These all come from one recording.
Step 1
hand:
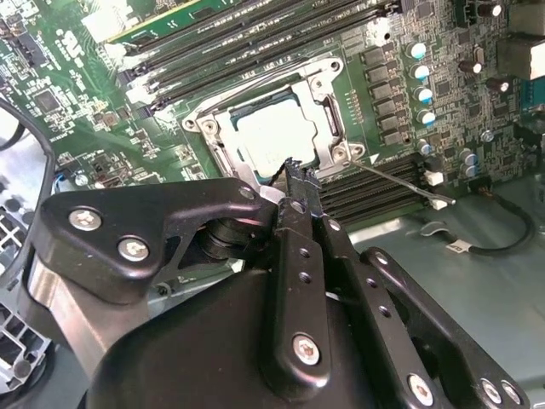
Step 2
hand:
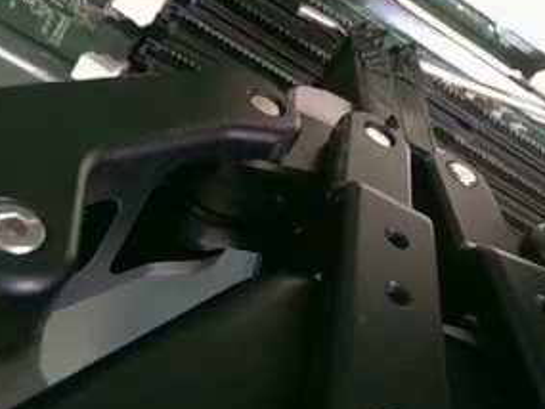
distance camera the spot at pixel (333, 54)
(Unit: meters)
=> 0.169 m
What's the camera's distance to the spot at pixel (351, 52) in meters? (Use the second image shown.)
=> 0.147 m
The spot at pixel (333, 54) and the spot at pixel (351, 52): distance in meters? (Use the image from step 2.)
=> 0.022 m
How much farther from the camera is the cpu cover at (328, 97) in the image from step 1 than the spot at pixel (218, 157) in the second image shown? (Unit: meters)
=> 0.098 m
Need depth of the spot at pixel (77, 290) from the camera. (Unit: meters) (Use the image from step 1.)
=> 0.067 m
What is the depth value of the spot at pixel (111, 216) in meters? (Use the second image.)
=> 0.096 m
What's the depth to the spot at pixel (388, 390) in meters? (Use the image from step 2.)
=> 0.070 m
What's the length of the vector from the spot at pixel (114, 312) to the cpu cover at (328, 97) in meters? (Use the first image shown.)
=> 0.172 m
